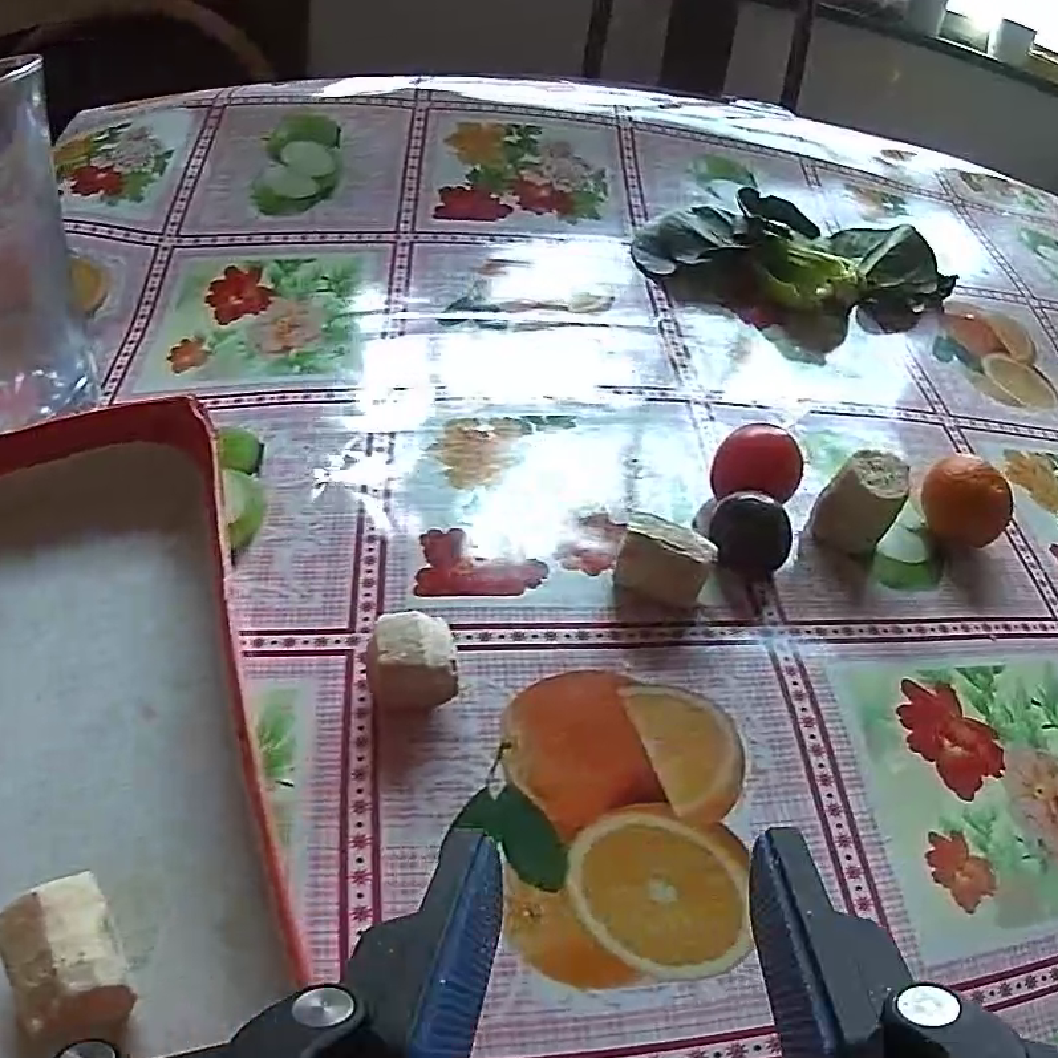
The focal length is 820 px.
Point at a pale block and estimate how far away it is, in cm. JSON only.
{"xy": [664, 560], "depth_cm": 23.6}
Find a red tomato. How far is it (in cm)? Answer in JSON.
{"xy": [755, 461], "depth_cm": 26.6}
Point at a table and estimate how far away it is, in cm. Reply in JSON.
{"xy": [981, 753], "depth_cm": 23.4}
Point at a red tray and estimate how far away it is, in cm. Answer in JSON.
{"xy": [78, 698], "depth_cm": 19.3}
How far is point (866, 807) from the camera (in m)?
0.216
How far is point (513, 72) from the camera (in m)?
1.244
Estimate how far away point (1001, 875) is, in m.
0.207
